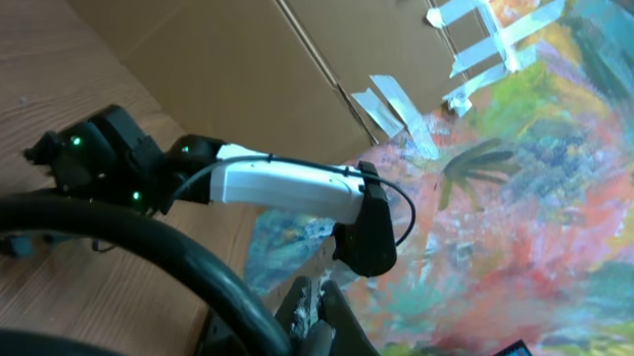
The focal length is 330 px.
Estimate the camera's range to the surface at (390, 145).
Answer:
roughly 100.3 cm
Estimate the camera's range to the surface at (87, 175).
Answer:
roughly 40.0 cm
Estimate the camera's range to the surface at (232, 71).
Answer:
roughly 89.4 cm
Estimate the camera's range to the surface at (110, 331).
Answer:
roughly 48.7 cm
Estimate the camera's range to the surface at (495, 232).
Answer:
roughly 116.0 cm
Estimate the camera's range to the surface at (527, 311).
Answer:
roughly 134.9 cm
